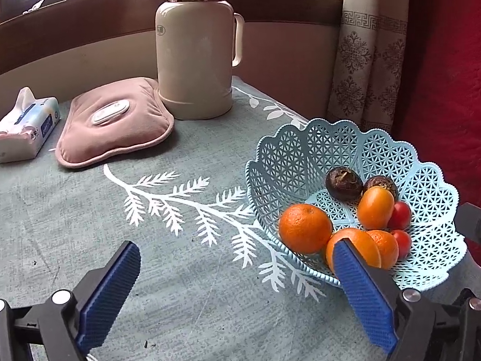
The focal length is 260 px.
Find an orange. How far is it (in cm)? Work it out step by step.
Location: (305, 227)
Endpoints: (305, 203), (305, 253)
Size in the image = 253 - 203 = 50 px
True size ≈ 3.6 cm
Depth = focal length × true size / size in the image = 260 × 3.6 / 50 = 18.7 cm
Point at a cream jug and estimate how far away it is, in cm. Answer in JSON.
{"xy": [197, 37], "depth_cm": 32.8}
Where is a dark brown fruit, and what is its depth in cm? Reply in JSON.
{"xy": [343, 182], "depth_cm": 24.8}
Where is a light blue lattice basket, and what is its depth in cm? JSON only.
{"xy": [291, 164], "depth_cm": 27.2}
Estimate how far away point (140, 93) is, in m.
0.36
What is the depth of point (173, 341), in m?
0.15
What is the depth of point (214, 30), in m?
0.33
